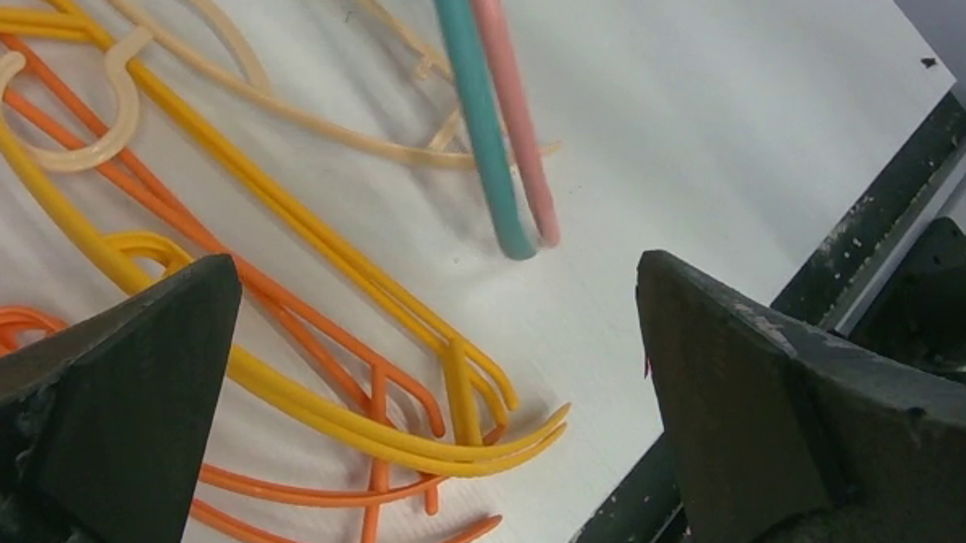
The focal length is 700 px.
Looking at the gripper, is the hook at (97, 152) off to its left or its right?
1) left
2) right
1
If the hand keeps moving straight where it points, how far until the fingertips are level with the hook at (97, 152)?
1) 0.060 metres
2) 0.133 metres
2
